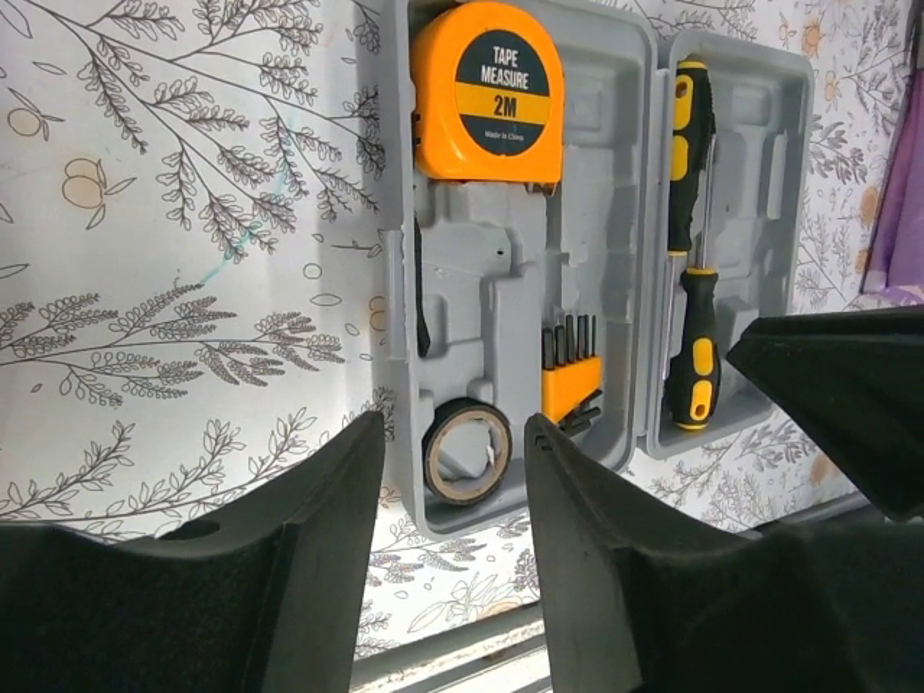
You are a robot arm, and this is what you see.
Relative to the camera, the screwdriver at (695, 376) sits at a depth of twenty-eight centimetres.
Measured along the approach axis, the fingertips are short of the tool case at (517, 259) by nine centimetres.
Centering the tool tip on the tape measure at (485, 64) calls for a sideways translation of one centimetre to the right.
